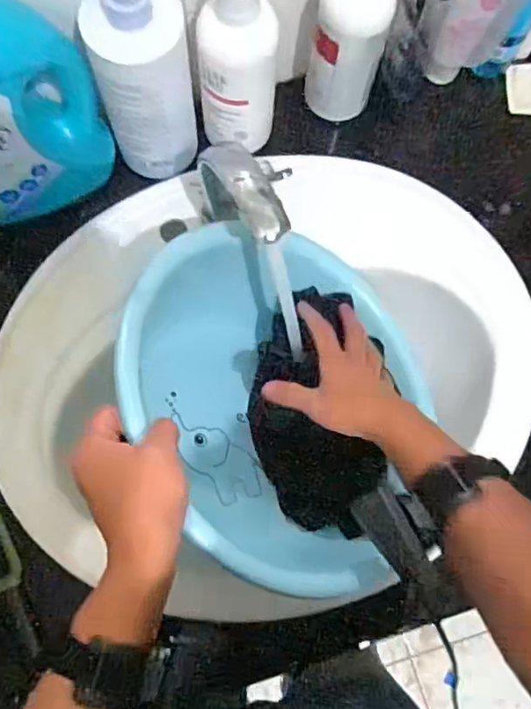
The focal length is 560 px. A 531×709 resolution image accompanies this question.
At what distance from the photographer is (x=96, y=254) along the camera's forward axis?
1.837 feet

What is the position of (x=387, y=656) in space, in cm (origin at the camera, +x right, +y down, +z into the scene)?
(27.9, 69.4, 121.5)

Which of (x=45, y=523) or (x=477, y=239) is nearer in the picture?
(x=45, y=523)

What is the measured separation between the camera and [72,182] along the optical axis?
562mm

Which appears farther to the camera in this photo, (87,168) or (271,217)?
(87,168)

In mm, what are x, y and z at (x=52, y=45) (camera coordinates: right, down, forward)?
(-174, -248, 481)

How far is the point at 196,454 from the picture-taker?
21.28 inches

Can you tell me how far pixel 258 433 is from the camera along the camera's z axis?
0.58m

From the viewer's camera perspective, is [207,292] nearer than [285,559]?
No

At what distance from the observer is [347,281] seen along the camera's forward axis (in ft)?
1.92

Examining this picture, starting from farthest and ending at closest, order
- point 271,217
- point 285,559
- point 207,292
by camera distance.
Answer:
1. point 207,292
2. point 285,559
3. point 271,217

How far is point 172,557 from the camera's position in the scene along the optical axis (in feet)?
1.14

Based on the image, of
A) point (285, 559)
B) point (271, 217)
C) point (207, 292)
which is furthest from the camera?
point (207, 292)

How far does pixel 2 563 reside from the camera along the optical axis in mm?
498

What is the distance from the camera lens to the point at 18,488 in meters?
0.51

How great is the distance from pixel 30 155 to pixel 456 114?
0.46m

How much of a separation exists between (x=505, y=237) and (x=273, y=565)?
0.43m

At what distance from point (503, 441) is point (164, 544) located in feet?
1.21

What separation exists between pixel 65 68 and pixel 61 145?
62 mm

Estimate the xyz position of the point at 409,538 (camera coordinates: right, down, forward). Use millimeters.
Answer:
(104, 134, 392)

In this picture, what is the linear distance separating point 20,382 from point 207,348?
181mm

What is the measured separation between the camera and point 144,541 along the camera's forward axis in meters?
0.34

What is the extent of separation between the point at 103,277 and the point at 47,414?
145mm
